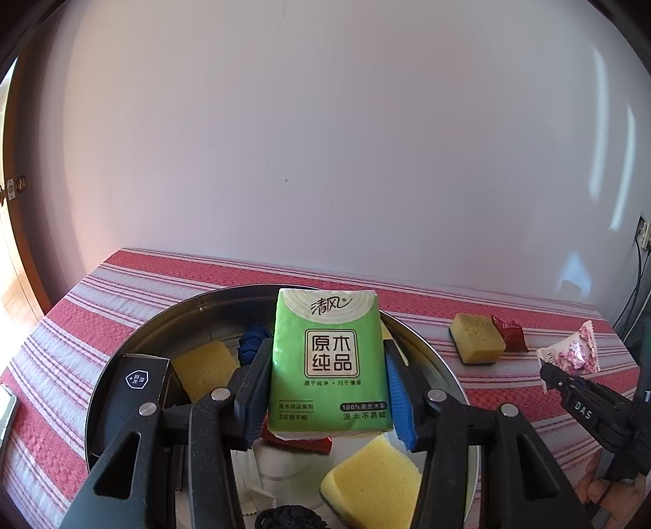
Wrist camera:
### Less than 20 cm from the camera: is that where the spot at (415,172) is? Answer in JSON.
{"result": false}

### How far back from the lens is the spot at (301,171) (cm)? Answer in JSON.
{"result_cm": 34.1}

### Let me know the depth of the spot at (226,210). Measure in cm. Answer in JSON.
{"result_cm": 37.7}

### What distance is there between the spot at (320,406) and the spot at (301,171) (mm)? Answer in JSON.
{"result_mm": 317}

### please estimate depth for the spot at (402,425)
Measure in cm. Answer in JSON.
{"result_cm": 7.0}

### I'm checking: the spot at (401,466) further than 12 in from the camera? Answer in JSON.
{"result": false}

